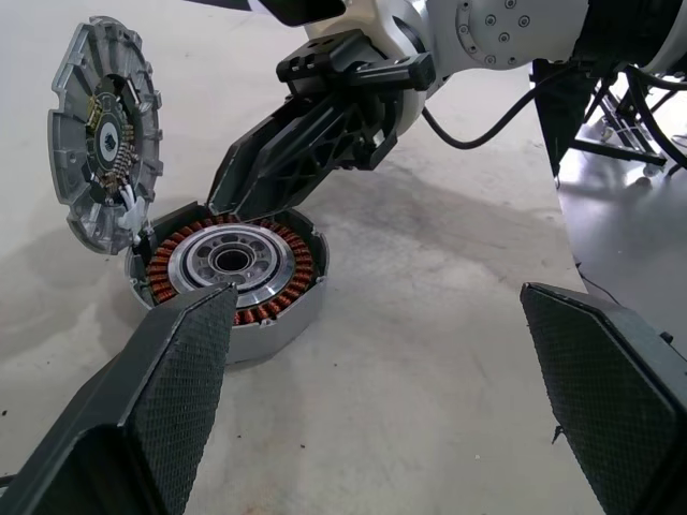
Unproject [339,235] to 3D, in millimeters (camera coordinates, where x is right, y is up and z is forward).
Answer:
(-2, 15, 259)

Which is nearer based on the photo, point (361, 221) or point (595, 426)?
point (595, 426)

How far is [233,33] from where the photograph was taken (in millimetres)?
508

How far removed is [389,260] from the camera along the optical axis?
248 mm

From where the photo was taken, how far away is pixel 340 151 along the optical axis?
0.197 metres

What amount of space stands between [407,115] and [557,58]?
90 mm

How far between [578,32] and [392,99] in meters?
0.106

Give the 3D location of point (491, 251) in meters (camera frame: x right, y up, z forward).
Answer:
(0.094, 0.006, 0.268)

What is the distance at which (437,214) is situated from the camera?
29.0 cm

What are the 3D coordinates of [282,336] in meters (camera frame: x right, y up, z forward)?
(-0.026, -0.033, 0.185)

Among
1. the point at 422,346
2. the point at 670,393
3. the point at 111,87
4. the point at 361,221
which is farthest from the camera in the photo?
the point at 361,221

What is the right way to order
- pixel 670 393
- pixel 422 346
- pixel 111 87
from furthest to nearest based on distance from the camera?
pixel 422 346, pixel 111 87, pixel 670 393

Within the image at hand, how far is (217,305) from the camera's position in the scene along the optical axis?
92 millimetres

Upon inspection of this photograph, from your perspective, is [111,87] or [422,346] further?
[422,346]

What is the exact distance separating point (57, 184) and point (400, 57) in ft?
0.484

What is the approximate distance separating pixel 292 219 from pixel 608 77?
19.5cm

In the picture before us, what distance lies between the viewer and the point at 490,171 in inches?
13.58

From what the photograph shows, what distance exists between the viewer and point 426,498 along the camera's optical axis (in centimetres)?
15.4

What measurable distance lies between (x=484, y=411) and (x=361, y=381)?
0.180 feet

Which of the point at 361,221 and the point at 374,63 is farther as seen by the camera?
the point at 361,221

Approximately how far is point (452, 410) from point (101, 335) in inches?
6.19

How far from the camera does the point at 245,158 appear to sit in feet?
0.606

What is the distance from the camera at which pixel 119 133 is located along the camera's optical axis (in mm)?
165
